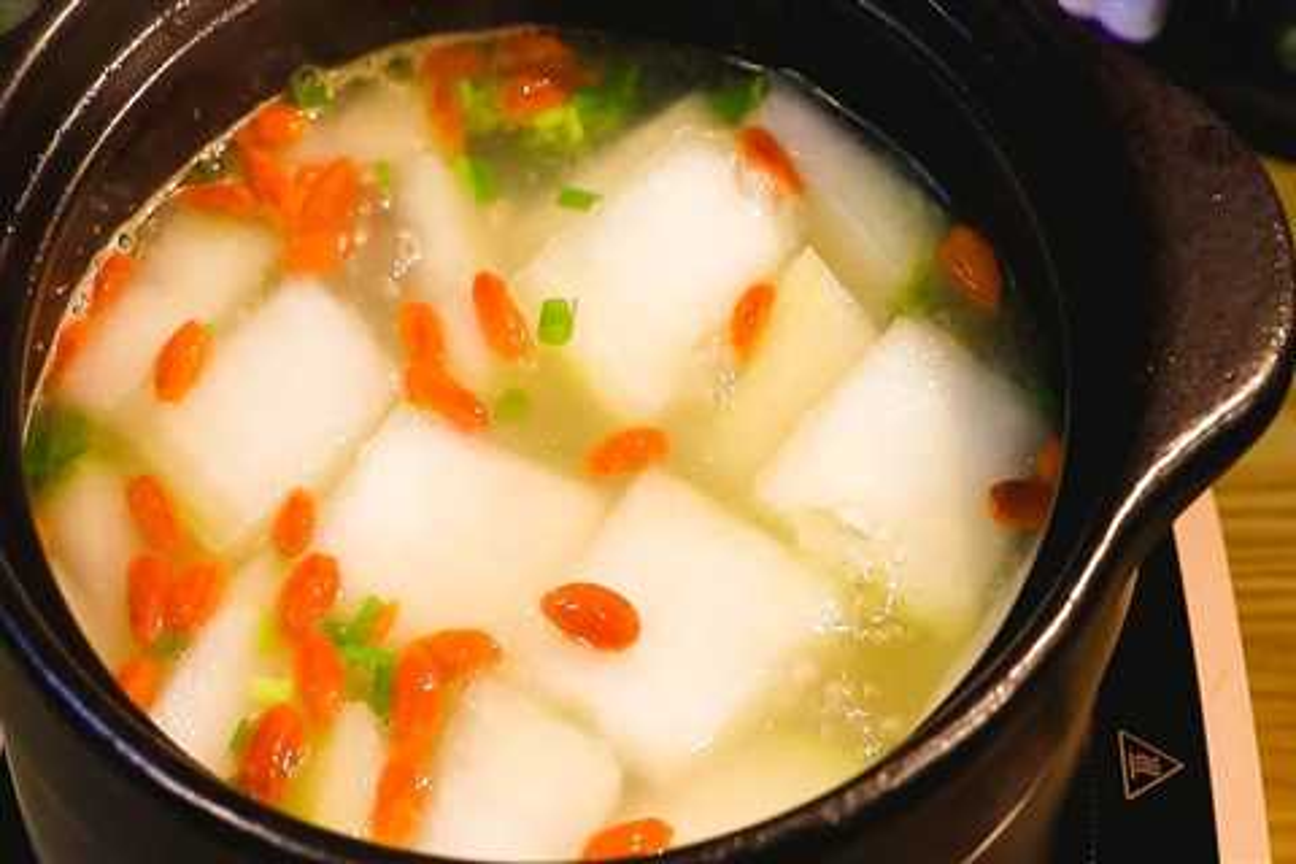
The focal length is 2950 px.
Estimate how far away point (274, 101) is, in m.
0.530
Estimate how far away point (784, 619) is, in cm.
46.9
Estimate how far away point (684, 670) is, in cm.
46.3
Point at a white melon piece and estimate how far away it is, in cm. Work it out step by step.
Position in the image: (684, 627)
Edges: (603, 733), (754, 530)
Size in the image = √((754 - 603)² + (733 - 530)²) = 253 px
Actual size ≈ 4.0 cm
Distance = focal length × actual size / size in the image = 2950 × 4.0 / 253 = 46.6 cm
